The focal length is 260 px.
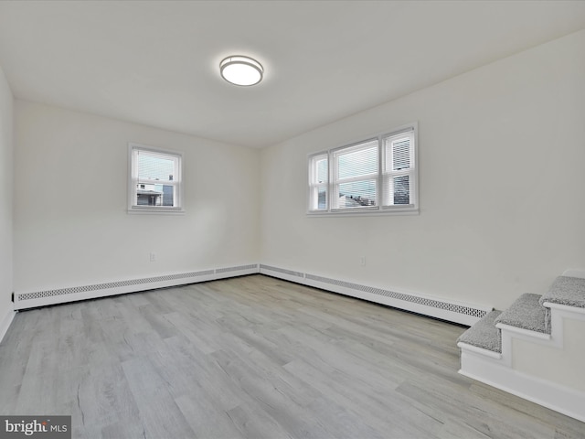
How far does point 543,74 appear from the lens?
2266 mm

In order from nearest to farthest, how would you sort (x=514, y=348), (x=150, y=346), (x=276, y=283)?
(x=514, y=348)
(x=150, y=346)
(x=276, y=283)

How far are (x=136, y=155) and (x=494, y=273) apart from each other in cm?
495

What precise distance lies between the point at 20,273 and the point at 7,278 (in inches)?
16.9

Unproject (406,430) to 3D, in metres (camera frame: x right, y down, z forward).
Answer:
(0.59, 1.09, 1.35)

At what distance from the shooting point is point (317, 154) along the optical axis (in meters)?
4.34

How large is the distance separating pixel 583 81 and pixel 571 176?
0.75 meters

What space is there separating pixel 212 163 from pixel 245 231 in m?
1.50

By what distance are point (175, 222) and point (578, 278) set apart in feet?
16.2

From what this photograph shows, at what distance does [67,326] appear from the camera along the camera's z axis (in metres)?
2.70

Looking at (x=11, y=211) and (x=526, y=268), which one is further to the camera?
(x=11, y=211)

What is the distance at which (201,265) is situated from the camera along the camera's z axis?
15.6ft

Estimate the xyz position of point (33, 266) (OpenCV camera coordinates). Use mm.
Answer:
(-3301, 600, 3314)

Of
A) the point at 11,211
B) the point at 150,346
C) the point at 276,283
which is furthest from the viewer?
the point at 276,283

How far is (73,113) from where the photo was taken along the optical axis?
3.59 metres

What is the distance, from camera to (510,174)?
7.96 feet

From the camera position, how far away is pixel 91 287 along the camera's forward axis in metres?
3.66

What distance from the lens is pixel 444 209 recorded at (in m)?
2.85

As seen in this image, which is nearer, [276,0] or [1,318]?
[276,0]

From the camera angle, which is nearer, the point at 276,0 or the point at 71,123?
the point at 276,0

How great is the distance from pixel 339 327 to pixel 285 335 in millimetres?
575

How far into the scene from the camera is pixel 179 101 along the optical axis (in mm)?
3348

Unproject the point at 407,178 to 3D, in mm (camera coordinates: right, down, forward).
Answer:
(1420, -503, 3221)
